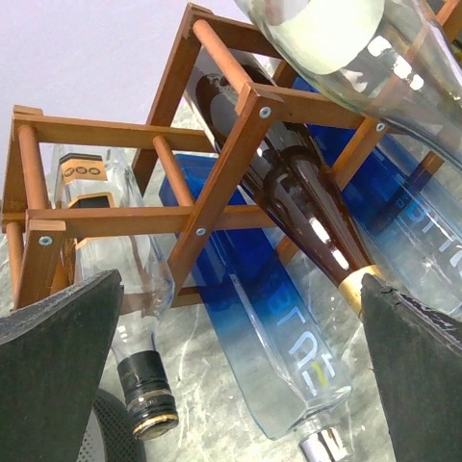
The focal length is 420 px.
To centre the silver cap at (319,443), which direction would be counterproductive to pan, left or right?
left
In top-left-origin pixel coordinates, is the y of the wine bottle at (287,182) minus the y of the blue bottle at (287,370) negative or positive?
negative
